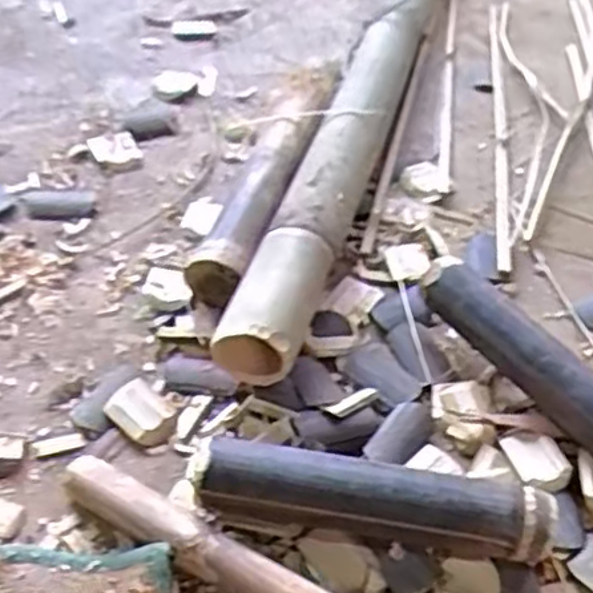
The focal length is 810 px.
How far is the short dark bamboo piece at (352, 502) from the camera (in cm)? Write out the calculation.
Edges: (193, 474), (553, 529)
Physical size ≈ 27.7 cm
Size in the image = √((553 − 193)² + (529 − 474)²) = 364 px
Distance = focal length × physical size / size in the image = 810 × 27.7 / 364 = 61.6 cm
